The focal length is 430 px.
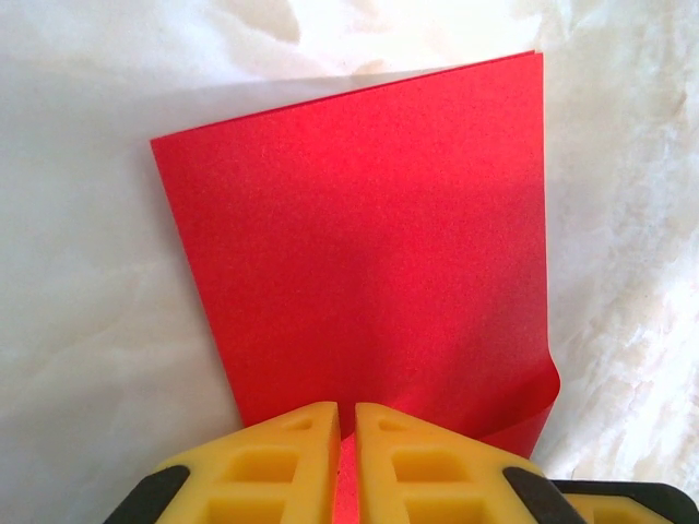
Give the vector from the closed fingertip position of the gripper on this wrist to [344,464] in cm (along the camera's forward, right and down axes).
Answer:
(0.4, 0.0, 1.1)

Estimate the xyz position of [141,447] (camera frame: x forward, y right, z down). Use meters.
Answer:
(0.072, -0.034, 0.031)

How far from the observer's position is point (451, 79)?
90mm

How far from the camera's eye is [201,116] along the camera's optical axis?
6.6cm

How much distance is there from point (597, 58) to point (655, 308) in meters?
0.11

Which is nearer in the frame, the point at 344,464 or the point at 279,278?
the point at 279,278

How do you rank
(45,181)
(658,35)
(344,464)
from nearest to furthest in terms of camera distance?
(45,181) < (344,464) < (658,35)

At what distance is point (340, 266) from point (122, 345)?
40mm

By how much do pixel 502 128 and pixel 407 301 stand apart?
47 millimetres

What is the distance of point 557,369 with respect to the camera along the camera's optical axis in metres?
0.14

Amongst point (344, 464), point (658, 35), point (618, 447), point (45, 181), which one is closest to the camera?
point (45, 181)

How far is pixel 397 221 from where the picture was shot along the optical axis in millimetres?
90

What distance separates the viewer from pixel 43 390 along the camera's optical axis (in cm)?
6.2

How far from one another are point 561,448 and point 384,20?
157mm

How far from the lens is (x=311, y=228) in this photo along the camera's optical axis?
7.9 centimetres

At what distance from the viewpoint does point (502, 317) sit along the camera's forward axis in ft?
0.39

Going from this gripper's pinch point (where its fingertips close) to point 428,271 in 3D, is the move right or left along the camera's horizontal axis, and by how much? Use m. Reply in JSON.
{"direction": "right", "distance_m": 0.019}

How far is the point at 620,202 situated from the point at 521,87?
68 mm

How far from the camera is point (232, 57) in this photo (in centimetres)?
6.6

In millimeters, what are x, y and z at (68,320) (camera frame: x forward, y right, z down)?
(62, -40, 8)

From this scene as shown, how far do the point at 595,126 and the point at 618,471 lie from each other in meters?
0.16

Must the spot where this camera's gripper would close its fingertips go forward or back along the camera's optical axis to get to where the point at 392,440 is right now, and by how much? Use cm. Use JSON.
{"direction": "back", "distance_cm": 2.2}

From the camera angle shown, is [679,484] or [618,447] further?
[679,484]

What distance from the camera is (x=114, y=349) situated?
6.6 centimetres

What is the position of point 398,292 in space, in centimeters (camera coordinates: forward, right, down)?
(9.4, 1.2, 0.6)

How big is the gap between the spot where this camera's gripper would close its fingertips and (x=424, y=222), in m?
0.05

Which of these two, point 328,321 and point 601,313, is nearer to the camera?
point 328,321
